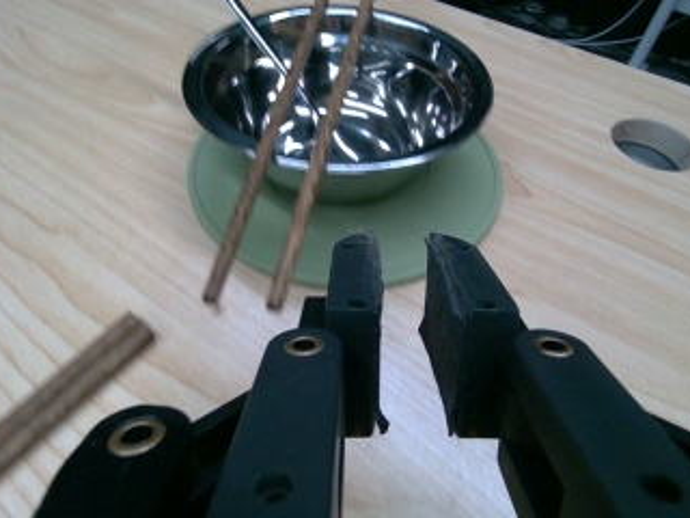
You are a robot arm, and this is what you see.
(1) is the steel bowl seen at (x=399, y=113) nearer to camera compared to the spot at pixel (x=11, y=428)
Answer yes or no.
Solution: No
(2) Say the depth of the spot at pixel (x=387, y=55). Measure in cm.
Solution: 25.0 centimeters
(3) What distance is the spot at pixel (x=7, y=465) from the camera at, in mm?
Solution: 152 millimeters
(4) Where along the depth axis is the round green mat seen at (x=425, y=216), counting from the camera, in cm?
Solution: 22.1 centimeters
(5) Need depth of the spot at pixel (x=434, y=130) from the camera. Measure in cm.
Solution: 23.0 centimeters
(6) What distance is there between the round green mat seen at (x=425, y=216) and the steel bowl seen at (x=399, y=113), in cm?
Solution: 6.2 centimeters
